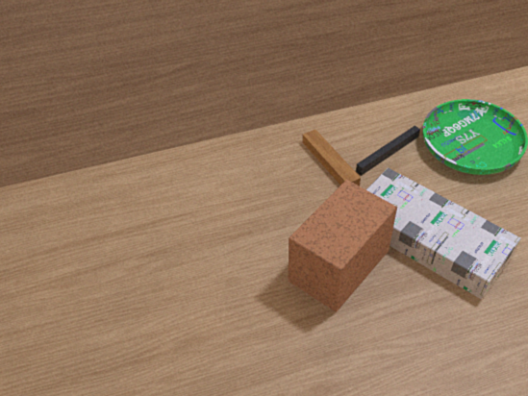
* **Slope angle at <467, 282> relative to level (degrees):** 90
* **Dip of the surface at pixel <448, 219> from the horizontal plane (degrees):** 0
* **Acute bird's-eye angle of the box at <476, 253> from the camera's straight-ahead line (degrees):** 48
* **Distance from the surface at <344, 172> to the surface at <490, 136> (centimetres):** 18.4
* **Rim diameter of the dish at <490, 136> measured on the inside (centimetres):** 11.1
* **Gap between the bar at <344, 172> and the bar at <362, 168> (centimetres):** 0.8
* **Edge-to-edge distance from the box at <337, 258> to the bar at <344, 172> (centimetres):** 4.6
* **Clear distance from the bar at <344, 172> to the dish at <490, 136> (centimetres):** 8.9
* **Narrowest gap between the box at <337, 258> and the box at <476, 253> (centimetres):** 0.6
